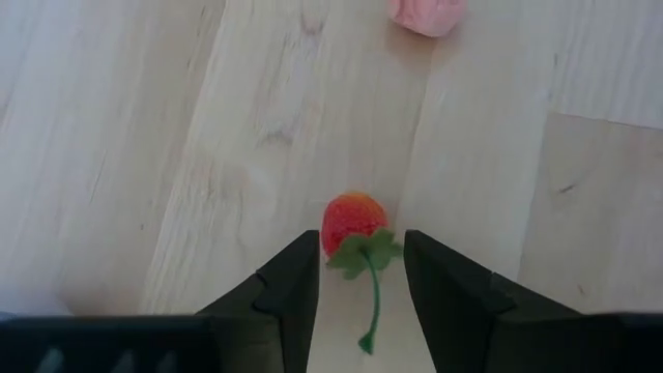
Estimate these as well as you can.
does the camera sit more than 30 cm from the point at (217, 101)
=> No.
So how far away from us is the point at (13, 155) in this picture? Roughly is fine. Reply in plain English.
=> The camera sees the point at (13, 155) at a depth of 15 cm.
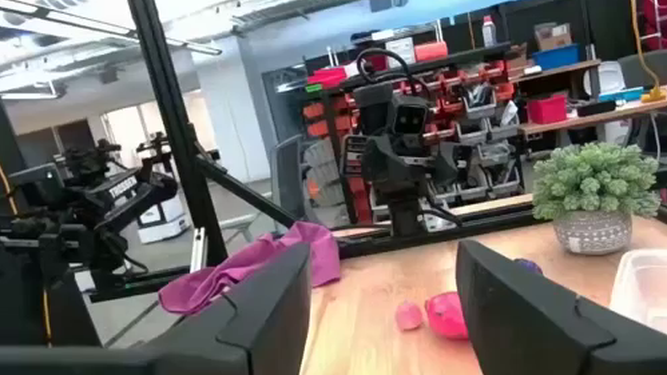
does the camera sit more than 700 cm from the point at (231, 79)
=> No.
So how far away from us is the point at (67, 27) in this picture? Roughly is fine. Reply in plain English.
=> The camera sees the point at (67, 27) at a depth of 443 cm.
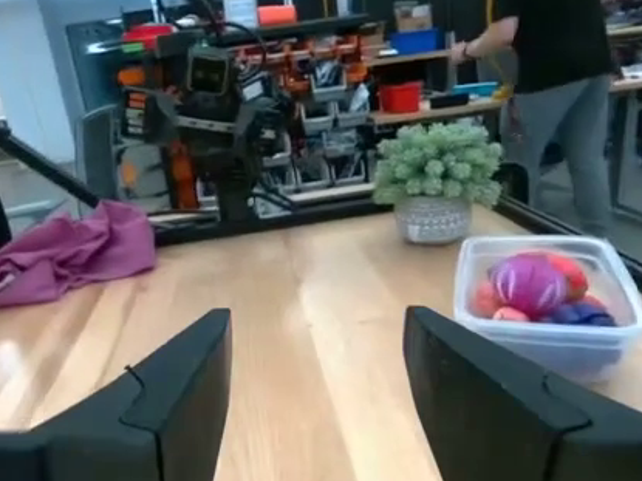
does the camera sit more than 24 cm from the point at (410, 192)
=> Yes.
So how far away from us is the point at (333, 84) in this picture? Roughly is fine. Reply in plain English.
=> The camera sees the point at (333, 84) at a depth of 224 cm.
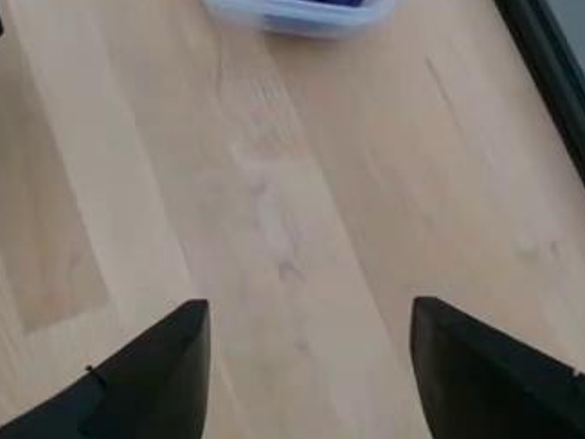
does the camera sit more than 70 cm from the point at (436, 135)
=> No.
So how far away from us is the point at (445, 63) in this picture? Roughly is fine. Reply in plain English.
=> The camera sees the point at (445, 63) at a depth of 38 cm.
